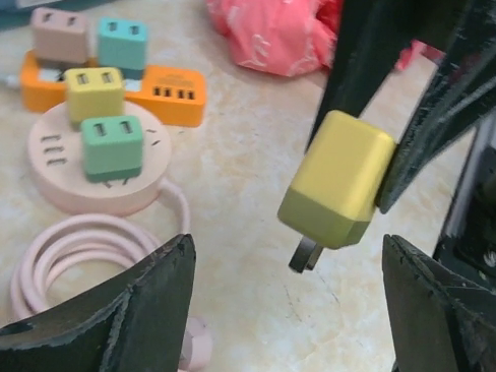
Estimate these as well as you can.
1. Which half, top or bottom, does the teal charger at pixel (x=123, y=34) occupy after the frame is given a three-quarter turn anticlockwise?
Top.
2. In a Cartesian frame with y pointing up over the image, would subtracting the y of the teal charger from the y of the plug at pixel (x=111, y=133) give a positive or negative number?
Negative.
